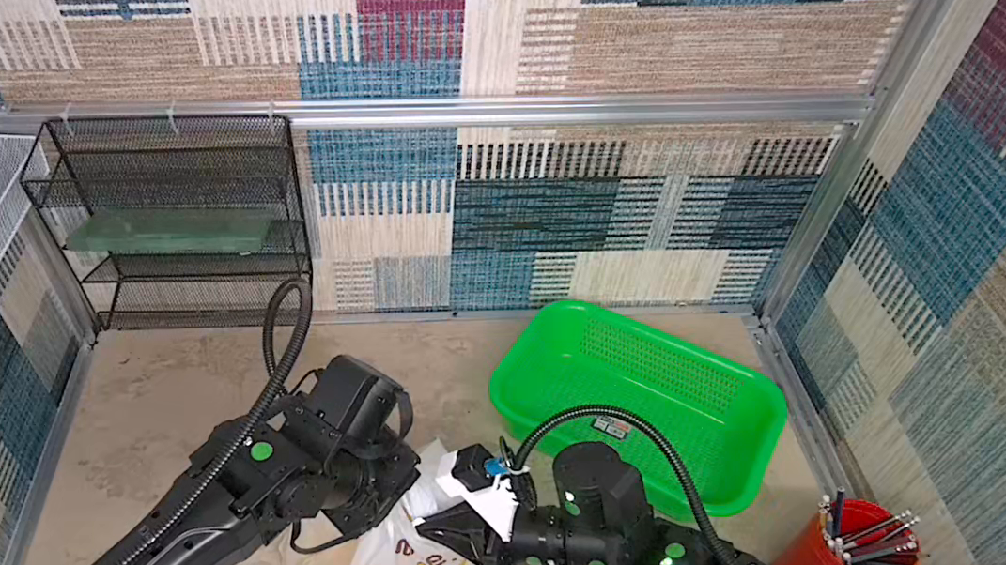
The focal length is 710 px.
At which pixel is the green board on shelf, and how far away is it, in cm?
(139, 230), 100.1 cm
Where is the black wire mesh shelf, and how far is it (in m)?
(173, 220), 1.091 m
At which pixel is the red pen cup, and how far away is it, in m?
(859, 548), 0.838 m
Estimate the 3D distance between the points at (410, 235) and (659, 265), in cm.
42.9
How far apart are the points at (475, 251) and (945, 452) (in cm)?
69.7
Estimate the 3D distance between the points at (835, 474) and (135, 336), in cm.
115.2
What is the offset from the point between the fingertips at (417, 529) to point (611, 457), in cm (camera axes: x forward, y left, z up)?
-12.9, -16.0, 8.7
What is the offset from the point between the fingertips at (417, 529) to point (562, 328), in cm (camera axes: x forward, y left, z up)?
39.4, -23.5, 23.6
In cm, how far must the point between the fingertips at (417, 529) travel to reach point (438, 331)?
55.0
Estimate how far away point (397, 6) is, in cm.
86.6
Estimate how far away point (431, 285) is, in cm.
123.1
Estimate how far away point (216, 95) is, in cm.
95.0
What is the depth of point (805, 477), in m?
1.037
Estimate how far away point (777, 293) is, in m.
1.230
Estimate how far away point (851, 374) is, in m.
1.066
